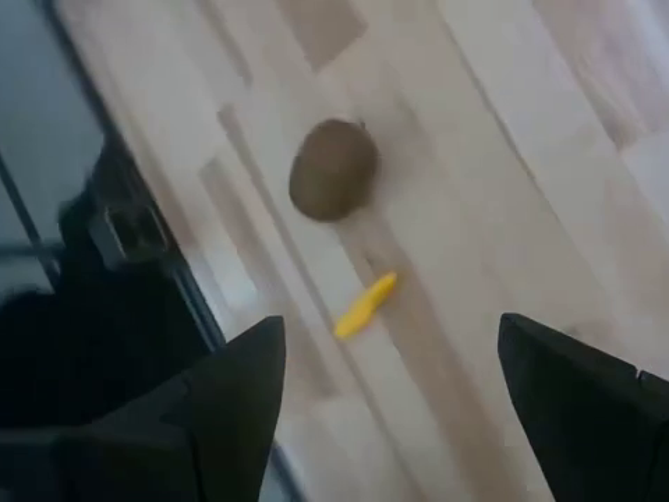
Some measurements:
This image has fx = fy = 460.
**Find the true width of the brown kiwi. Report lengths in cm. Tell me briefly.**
4.9 centimetres

